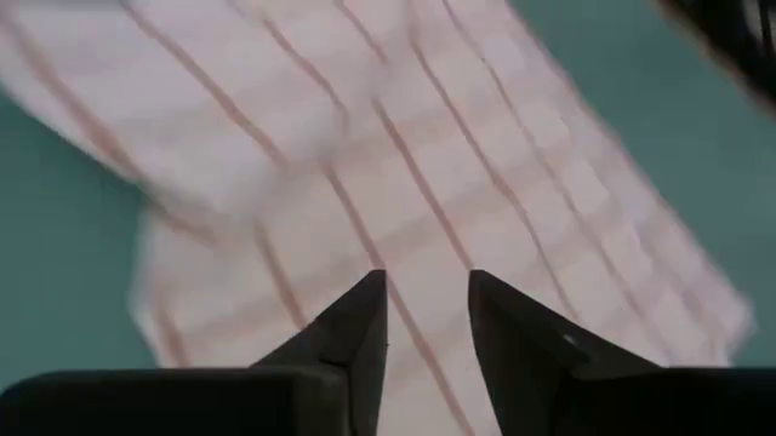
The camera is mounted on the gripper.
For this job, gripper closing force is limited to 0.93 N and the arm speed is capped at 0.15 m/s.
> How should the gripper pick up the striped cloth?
Pinch a fold or an edge of the fabric gently and lift it slowly so it doesn't slip or snag.
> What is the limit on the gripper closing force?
The gripper closing force is limited to 0.93 N.
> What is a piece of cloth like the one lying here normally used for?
It is normally used for drying or wiping things, or for covering a surface.
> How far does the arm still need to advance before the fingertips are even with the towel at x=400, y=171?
approximately 17.5 cm
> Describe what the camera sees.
A pale cloth with reddish-brown lines lies loosely on a plain green surface, looking somewhat blurred. Two dark gripper fingers reach in from the bottom of the view, and a dark object shows in the top right corner.
